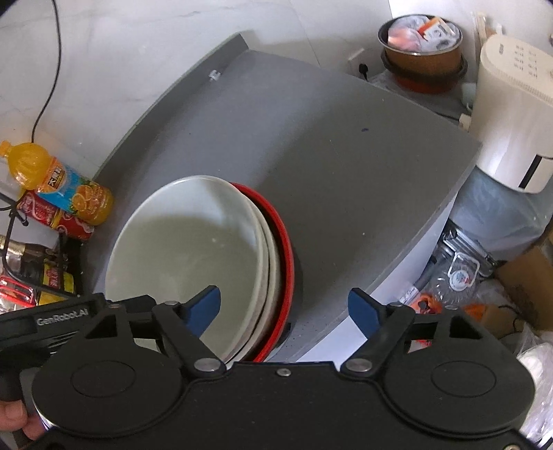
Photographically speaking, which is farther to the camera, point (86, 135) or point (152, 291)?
point (86, 135)

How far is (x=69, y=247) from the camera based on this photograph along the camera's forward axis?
44.1 centimetres

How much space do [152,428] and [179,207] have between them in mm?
170

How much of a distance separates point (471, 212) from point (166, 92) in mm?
741

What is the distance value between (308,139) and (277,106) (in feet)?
0.32

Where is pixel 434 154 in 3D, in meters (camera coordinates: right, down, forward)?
(0.169, -0.085, 0.244)

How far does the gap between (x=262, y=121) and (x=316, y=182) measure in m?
0.15

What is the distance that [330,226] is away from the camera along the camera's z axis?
0.26 m

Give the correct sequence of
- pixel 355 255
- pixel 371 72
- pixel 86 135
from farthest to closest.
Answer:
pixel 371 72 → pixel 86 135 → pixel 355 255

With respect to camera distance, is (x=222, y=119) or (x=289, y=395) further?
(x=222, y=119)

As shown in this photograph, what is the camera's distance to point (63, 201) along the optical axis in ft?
1.17

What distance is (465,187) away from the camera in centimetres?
47.5

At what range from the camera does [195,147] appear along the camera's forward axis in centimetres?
40.3

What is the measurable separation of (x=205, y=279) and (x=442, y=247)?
29.29 inches

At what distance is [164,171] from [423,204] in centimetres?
40.5

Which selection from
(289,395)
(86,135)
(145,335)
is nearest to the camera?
(289,395)

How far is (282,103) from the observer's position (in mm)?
365

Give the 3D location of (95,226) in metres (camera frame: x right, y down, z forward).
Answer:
(-0.422, -0.008, 0.462)

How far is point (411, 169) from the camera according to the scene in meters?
0.25

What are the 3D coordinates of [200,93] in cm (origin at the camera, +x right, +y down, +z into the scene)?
(-18.1, -29.7, 48.4)

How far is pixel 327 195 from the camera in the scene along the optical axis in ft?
0.91

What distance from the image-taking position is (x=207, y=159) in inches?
14.79

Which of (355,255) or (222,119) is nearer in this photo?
(355,255)
